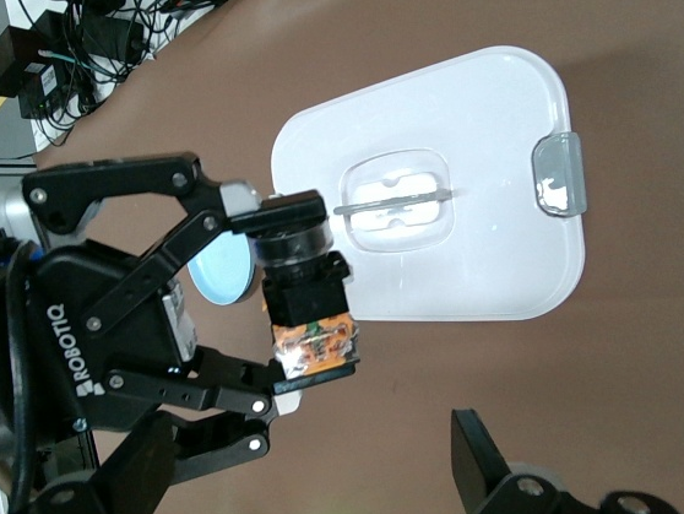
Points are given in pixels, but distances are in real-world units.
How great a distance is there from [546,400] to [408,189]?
1.007 feet

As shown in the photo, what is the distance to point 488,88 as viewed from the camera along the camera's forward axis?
39.8 cm

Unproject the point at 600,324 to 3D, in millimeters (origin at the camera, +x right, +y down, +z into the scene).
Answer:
(279, 73, 511)

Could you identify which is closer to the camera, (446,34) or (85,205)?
(85,205)

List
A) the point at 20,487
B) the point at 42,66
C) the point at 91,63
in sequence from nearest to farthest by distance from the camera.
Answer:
the point at 20,487, the point at 91,63, the point at 42,66

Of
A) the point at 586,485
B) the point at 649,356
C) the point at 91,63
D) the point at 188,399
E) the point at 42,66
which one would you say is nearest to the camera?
the point at 188,399

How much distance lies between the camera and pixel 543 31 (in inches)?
19.89

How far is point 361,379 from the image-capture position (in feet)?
2.353

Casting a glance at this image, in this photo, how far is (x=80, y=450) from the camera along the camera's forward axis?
32.0 centimetres

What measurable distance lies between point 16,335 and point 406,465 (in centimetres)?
63.1

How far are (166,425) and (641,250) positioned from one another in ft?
1.618

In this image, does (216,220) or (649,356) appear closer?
(216,220)

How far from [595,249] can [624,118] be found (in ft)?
0.449

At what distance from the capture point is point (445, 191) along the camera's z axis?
43.6 centimetres

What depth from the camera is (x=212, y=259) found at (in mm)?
870

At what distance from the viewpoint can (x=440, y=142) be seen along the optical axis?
0.431 meters

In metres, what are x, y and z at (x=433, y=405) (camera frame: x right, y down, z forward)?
(0.124, 0.201, 0.647)

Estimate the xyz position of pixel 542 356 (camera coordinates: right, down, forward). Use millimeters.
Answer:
(233, 115, 551)

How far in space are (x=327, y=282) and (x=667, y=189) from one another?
0.434 metres

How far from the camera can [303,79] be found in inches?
27.91

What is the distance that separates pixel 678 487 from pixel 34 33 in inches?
56.92

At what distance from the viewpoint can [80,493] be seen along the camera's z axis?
4.18 inches
